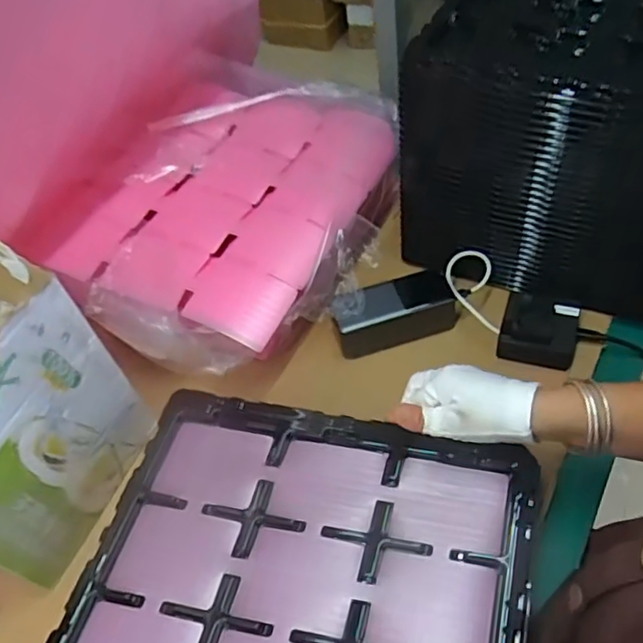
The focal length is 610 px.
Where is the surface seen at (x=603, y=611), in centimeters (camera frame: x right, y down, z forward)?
(15.3, 15.8, 30.3)

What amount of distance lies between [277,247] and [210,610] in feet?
1.207

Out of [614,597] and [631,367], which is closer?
[614,597]

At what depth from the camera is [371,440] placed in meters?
0.531

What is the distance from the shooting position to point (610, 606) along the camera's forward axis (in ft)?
0.982

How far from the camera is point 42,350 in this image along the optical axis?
49.2 cm

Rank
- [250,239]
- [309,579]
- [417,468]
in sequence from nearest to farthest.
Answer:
[309,579]
[417,468]
[250,239]

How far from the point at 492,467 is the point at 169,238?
1.380 ft

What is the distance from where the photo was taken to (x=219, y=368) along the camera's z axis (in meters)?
0.668

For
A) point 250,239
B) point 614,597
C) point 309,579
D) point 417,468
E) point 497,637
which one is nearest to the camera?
point 614,597

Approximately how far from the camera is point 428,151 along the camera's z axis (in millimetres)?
706

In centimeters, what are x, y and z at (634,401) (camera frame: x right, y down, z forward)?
(25.0, 6.4, 46.0)

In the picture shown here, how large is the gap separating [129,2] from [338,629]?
2.453 feet

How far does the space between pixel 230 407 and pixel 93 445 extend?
12.6cm

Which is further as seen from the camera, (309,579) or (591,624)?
(309,579)

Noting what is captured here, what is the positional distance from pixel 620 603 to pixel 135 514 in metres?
0.391

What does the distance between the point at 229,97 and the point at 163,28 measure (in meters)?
0.109

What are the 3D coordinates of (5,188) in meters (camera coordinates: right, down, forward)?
(-0.337, -0.140, 0.724)

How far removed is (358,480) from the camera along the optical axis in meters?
0.514

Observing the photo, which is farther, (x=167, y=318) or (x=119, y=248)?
(x=119, y=248)

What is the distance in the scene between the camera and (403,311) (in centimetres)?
64.9

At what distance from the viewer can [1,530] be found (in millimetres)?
497

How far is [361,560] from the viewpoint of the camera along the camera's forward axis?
1.529ft
